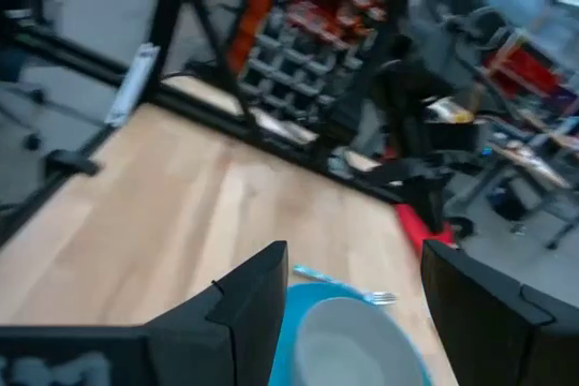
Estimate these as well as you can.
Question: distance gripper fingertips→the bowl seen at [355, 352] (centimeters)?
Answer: The fingertips are 37.7 centimeters from the bowl seen at [355, 352].

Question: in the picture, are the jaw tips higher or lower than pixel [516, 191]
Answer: In the picture, the jaw tips appear lower than pixel [516, 191].

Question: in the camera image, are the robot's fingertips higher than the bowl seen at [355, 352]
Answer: Yes.

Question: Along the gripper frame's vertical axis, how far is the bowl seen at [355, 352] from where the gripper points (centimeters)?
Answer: In gripper coordinates, the vertical correction needed to align with the bowl seen at [355, 352] is 28.6 centimeters down.

